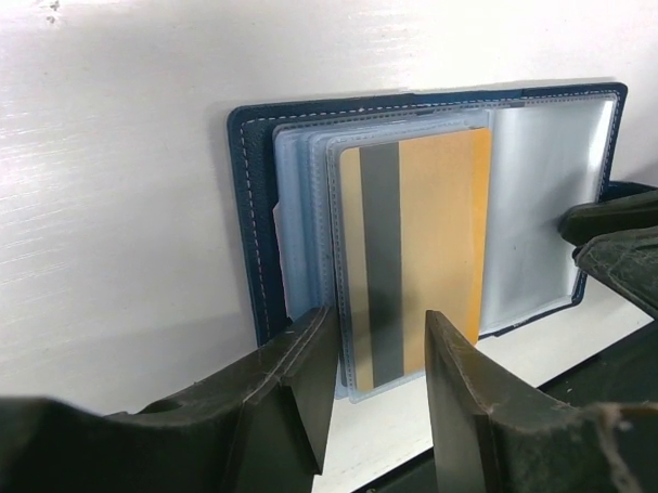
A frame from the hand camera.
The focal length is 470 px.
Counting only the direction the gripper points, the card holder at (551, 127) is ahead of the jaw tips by 7.3 centimeters.
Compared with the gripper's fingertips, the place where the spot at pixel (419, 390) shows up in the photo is lower.
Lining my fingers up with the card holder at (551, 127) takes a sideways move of 6.4 centimeters to the right.
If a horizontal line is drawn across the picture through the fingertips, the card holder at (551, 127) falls above it.
